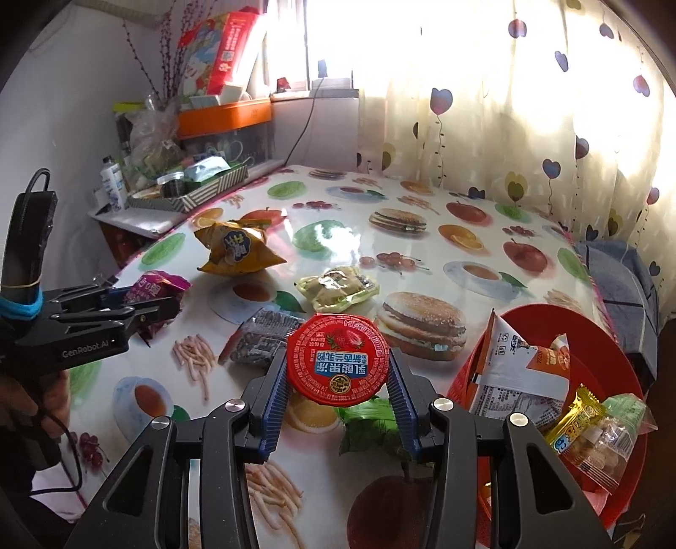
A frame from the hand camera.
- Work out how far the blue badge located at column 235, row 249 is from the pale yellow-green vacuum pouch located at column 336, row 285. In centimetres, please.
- 12.1cm
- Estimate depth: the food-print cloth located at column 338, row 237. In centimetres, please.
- 35.9cm
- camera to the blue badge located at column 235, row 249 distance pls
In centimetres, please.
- 27.1cm
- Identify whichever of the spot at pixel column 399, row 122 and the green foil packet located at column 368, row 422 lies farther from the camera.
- the spot at pixel column 399, row 122
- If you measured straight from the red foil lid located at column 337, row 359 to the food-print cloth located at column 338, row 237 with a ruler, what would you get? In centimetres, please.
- 27.5cm
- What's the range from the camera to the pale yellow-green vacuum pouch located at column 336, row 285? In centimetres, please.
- 25.4cm
